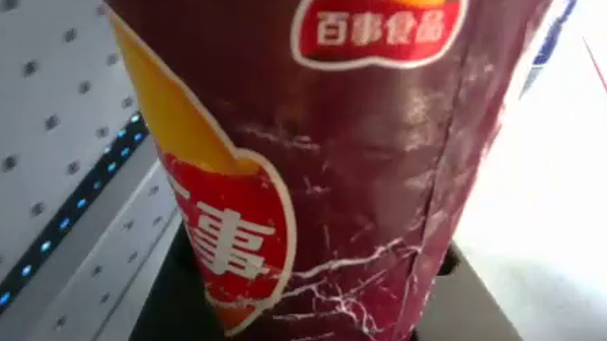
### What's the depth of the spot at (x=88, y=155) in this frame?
0.183 metres

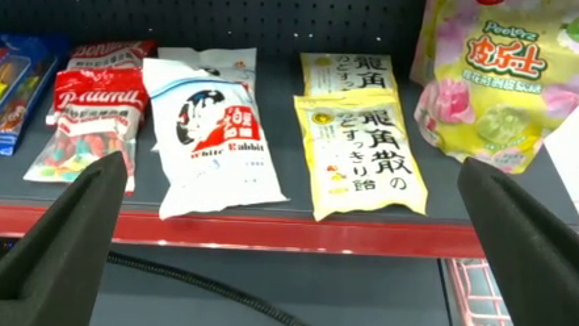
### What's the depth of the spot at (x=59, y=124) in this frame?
0.481 metres

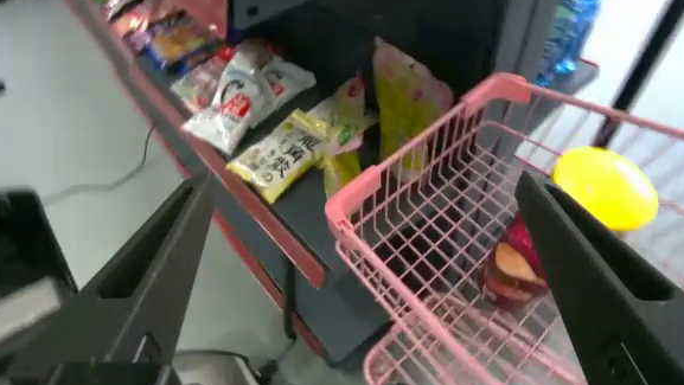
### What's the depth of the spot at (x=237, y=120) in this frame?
0.723 metres

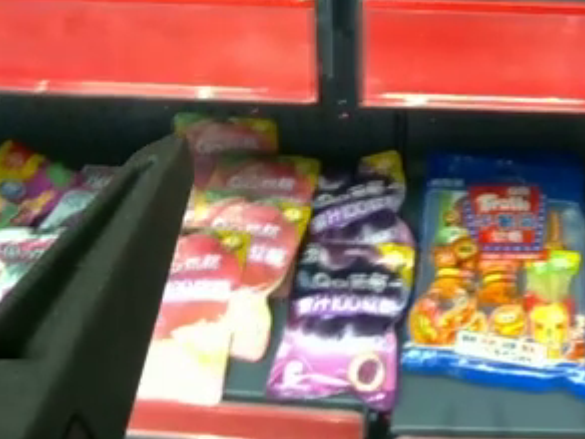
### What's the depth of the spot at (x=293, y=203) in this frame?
0.637 metres

